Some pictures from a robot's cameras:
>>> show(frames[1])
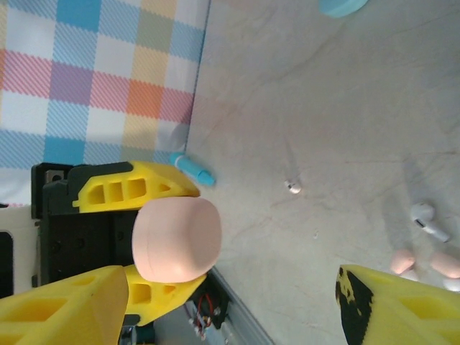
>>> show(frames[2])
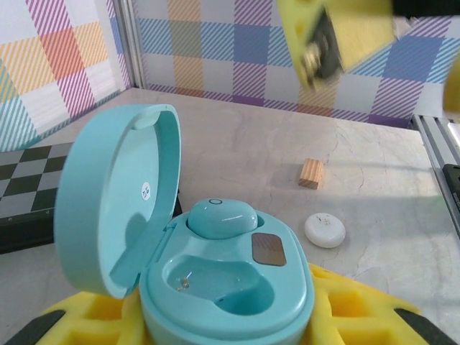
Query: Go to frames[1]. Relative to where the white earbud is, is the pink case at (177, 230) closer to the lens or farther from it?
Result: closer
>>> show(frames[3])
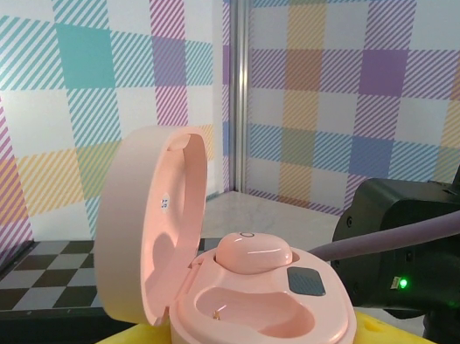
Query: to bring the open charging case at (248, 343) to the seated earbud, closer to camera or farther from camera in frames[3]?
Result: farther
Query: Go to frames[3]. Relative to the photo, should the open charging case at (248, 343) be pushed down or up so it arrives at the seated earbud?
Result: up
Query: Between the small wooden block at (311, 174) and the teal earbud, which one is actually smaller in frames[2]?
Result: the teal earbud
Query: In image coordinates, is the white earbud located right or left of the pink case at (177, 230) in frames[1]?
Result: right
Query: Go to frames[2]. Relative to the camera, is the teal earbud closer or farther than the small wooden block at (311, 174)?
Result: closer
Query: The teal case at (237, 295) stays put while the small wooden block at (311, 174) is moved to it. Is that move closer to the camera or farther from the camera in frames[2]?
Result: closer
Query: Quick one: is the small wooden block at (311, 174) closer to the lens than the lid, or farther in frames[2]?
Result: farther
